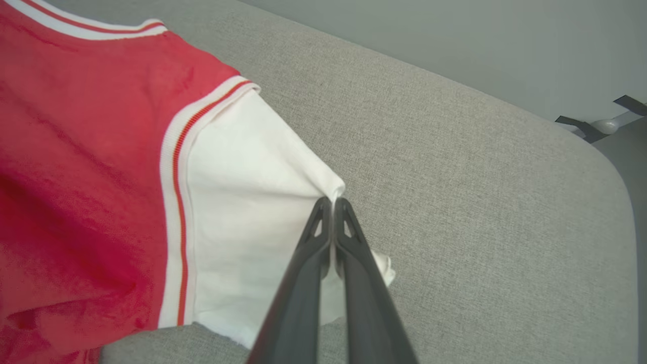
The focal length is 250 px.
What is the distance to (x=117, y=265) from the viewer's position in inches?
6.06

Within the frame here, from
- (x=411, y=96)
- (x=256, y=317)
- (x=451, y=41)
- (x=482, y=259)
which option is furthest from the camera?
(x=451, y=41)

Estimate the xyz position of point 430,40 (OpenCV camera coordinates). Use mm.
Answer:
(189, -247, 429)

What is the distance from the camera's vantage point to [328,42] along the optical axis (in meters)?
0.262

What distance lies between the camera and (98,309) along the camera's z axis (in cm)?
14.5

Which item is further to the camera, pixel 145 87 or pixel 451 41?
pixel 451 41

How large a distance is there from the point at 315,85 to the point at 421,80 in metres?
0.115

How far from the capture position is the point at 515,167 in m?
0.233

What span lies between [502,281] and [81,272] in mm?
297

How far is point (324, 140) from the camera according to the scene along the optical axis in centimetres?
21.3

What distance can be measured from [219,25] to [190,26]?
28 mm

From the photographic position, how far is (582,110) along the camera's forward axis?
42.9cm

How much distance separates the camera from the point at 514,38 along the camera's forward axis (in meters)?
0.371

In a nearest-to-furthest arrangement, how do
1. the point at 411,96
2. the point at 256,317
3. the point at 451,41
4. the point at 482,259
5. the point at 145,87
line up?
the point at 256,317 < the point at 145,87 < the point at 482,259 < the point at 411,96 < the point at 451,41

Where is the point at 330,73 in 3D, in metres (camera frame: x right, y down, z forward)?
(0.007, -0.106, 0.243)

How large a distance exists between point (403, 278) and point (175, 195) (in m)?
0.170

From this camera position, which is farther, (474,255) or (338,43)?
(338,43)

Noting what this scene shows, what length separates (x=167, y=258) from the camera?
0.156 m

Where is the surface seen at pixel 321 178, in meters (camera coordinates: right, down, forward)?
(-0.001, -0.001, 0.120)

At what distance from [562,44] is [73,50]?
575 millimetres

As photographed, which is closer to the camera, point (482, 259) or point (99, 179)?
point (99, 179)

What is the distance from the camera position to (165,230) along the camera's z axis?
0.520ft
